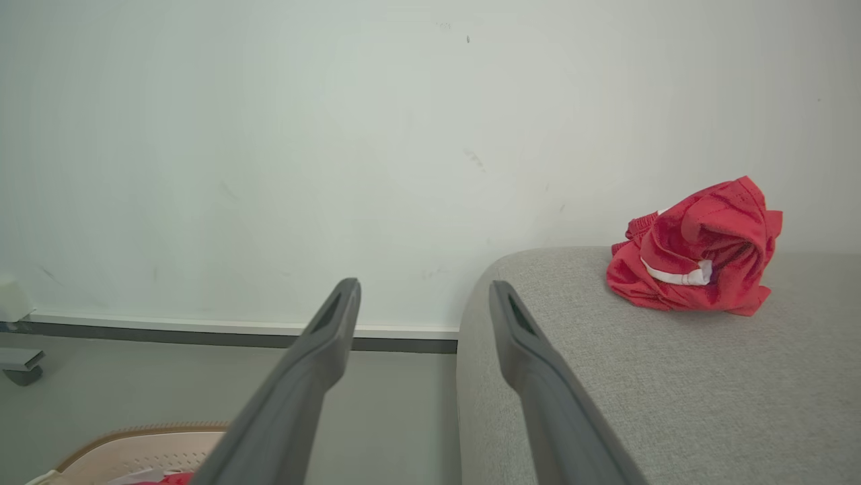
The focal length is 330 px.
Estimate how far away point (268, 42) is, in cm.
46.0
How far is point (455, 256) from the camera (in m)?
0.624
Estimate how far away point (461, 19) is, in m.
0.440
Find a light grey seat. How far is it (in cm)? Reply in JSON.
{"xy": [724, 391], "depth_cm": 22.2}
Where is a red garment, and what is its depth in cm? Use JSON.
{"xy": [691, 260], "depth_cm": 27.5}
